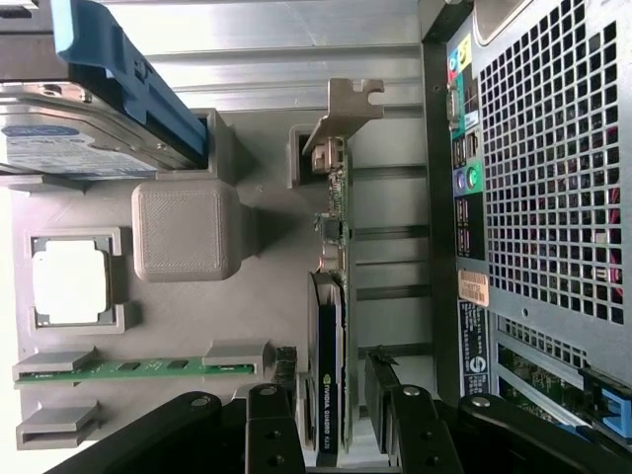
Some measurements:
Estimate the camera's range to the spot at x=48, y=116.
approximately 11.6cm
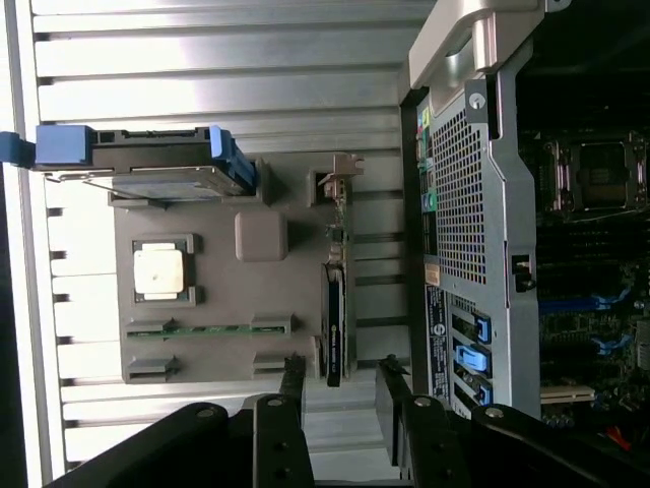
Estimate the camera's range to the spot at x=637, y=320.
approximately 36.7cm
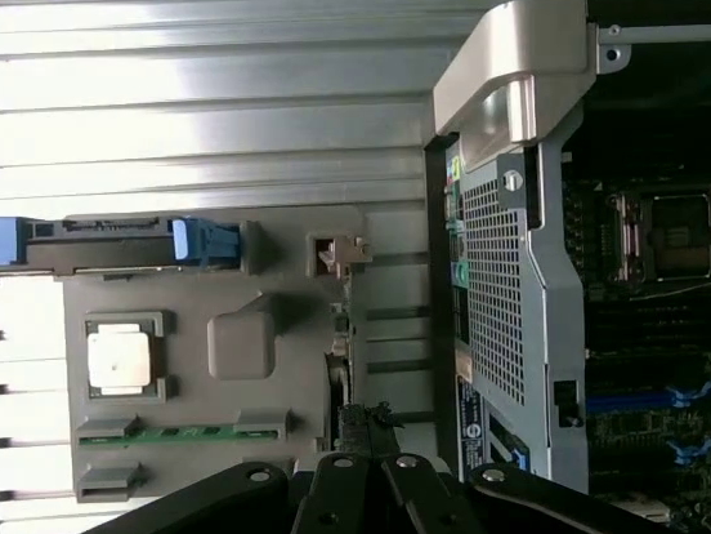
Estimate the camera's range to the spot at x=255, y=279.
approximately 36.7cm
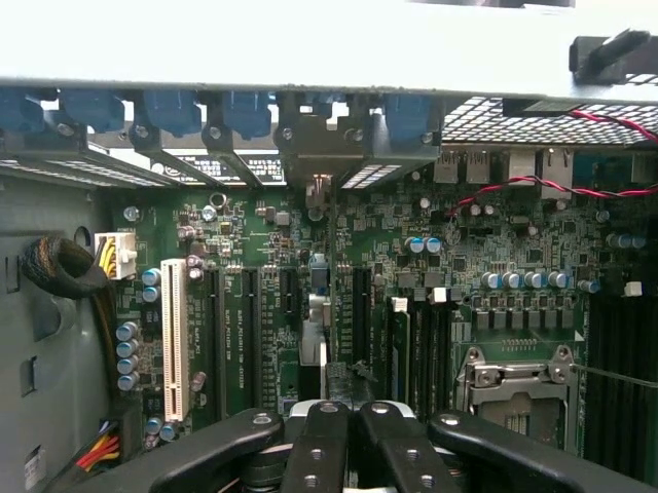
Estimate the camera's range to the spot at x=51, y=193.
approximately 17.7cm
